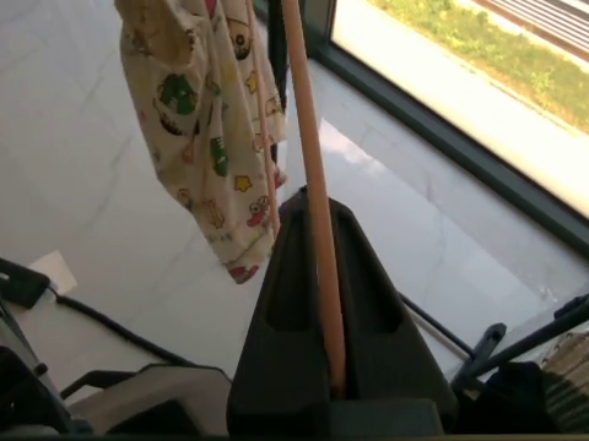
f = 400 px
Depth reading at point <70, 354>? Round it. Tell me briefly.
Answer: The camera sees point <70, 354> at a depth of 0.87 meters.
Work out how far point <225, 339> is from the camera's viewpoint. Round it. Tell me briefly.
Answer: In camera coordinates, point <225, 339> has a depth of 0.95 meters.
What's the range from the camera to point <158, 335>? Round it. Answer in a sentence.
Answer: Seen from the camera, point <158, 335> lies at a depth of 0.93 meters.
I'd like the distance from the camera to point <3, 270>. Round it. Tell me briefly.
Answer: The photo places point <3, 270> at a depth of 0.95 meters.
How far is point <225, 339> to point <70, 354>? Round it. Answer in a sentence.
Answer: Point <70, 354> lies at a distance from point <225, 339> of about 0.35 meters.
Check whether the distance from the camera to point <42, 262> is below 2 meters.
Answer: Yes
